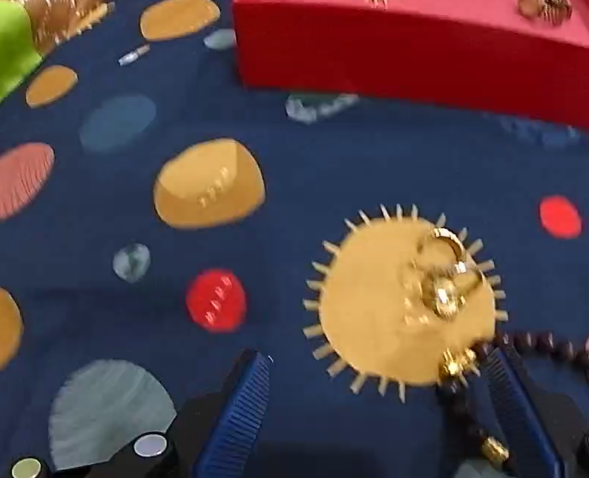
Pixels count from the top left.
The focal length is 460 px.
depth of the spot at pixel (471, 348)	138 mm
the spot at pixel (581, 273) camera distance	151 mm
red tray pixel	(449, 65)
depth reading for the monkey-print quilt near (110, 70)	not in view
